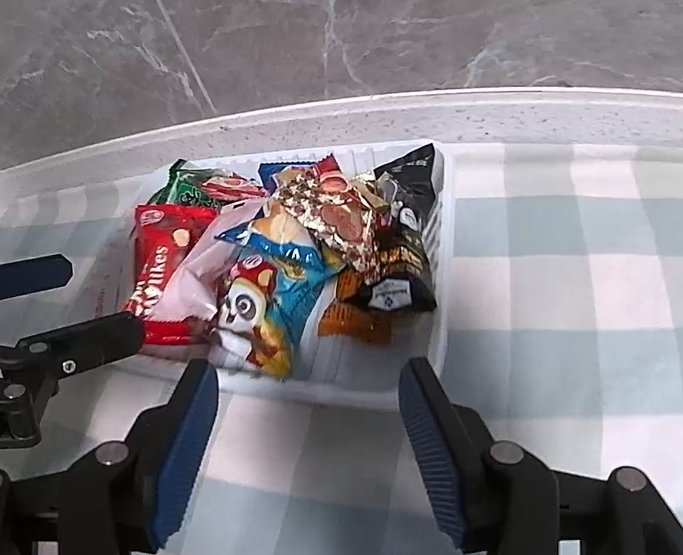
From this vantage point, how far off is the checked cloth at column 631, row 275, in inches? 9.1 inches or so.
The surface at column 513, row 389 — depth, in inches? It's 8.6 inches away.
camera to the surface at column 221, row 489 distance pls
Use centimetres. About 22.1 centimetres from the camera.
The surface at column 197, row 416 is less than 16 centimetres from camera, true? Yes
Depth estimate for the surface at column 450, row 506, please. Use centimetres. That's 7.5 centimetres.
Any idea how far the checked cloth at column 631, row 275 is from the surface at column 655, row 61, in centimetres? Just about 15.3 centimetres.
